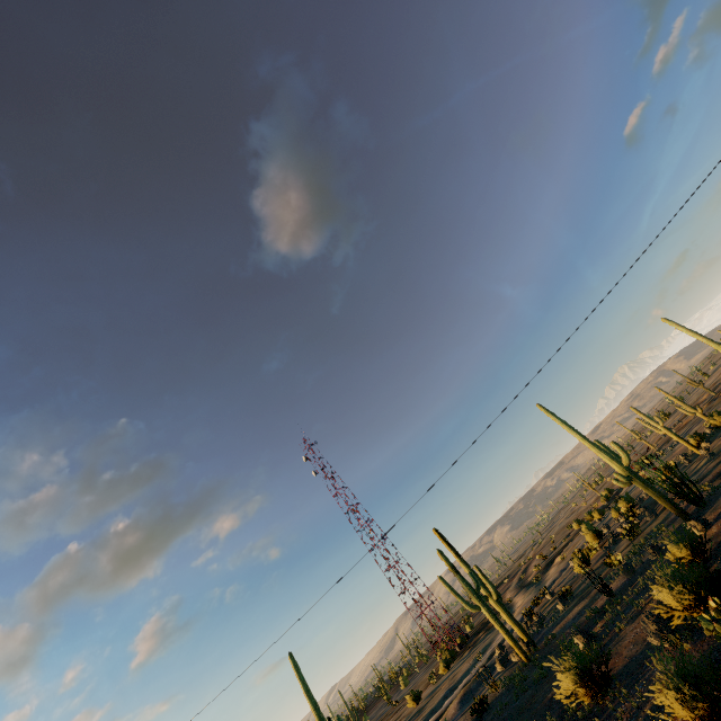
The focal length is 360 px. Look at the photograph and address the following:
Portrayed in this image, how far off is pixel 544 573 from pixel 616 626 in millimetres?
59993

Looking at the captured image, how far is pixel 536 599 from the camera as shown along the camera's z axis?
129 ft

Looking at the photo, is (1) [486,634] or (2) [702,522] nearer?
(2) [702,522]

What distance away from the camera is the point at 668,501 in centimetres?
2184

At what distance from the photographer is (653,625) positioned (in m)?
12.6

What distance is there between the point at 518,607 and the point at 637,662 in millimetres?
49801

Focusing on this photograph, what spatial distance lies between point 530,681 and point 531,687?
1050mm

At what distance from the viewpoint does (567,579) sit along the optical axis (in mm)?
38188

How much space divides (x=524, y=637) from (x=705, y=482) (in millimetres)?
16454

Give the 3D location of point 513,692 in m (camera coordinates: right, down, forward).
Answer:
(8.91, 19.37, 21.05)

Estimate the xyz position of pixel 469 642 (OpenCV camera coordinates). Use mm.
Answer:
(20393, 52938, 67625)

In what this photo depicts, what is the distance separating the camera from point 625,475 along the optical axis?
2320cm

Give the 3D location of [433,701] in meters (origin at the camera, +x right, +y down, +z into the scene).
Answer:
(8.86, 41.56, 43.97)

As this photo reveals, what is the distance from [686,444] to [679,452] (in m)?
19.1

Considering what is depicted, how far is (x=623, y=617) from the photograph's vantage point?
1752 centimetres

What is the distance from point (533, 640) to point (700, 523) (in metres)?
14.7

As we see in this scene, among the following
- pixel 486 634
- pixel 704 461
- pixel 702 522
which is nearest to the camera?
pixel 702 522

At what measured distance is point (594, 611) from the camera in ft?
68.6

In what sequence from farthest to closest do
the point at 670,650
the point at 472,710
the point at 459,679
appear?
the point at 459,679
the point at 472,710
the point at 670,650

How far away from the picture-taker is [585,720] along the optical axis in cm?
1267

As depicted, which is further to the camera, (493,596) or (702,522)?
(493,596)

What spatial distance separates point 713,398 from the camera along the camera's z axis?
3041 inches

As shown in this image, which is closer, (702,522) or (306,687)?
(702,522)
